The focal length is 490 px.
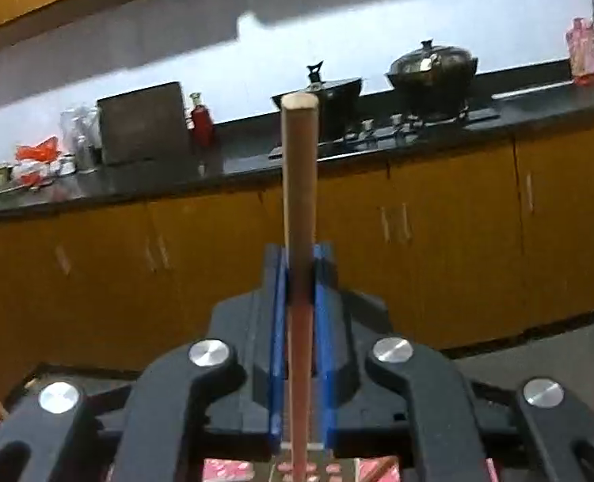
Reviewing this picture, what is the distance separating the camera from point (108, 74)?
1.94 metres

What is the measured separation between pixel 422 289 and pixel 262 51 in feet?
3.59

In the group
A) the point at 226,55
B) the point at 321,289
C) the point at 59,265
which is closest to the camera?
the point at 321,289

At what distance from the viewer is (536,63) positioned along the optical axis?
65.37 inches

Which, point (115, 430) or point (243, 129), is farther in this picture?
point (243, 129)

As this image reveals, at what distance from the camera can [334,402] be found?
0.253 feet

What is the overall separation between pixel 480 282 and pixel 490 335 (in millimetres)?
212

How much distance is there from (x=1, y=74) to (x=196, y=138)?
1163 mm

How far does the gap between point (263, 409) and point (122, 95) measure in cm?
207.9

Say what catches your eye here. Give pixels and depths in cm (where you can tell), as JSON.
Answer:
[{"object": "upright chopstick", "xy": [301, 178], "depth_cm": 9.4}, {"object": "dark counter", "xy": [539, 104]}]

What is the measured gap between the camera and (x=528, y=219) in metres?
1.33

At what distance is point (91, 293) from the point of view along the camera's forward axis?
1.66 metres

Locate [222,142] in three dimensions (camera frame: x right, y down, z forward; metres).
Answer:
(-0.299, -0.386, 1.892)

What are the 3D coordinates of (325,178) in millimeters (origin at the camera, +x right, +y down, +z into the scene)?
(80, -177, 1375)

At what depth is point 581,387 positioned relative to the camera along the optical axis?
121.3 centimetres

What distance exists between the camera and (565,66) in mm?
1632

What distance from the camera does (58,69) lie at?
197.5cm
